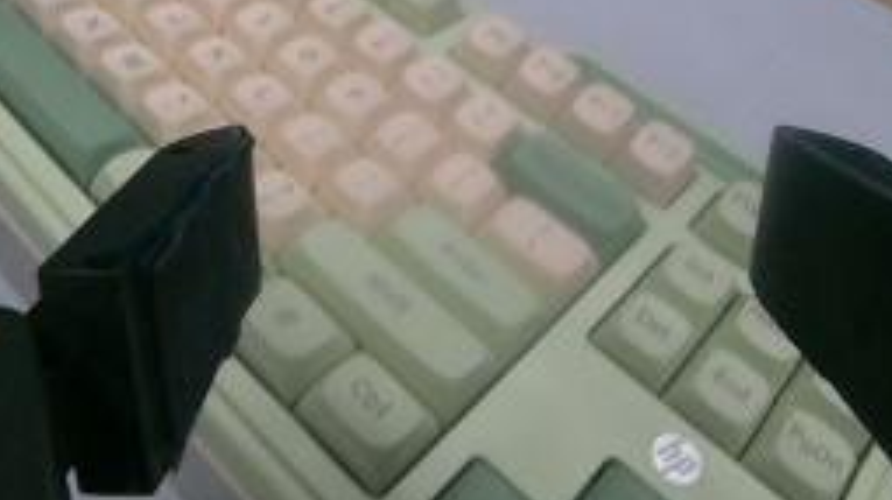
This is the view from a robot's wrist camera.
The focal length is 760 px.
Ignore everything else; how wide is the Ctrl key located at (362, 414)?
22 mm

For this image, determine the depth of the Ctrl key located at (362, 414).
139 mm

Between the keyboard located at (515, 396) and the Ctrl key located at (362, 414), how far is it?
33 mm

